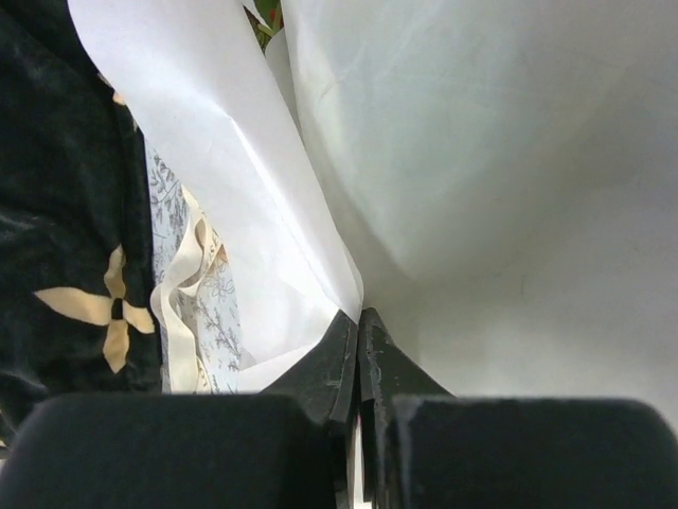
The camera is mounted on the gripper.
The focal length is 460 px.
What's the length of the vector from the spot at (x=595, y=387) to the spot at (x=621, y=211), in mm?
51 mm

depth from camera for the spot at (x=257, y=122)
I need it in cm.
14.9 cm

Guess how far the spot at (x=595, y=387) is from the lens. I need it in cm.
12.9 cm

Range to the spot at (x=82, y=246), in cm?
45.4 cm

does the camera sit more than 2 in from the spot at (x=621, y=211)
Yes

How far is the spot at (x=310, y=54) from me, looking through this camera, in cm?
16.8 cm

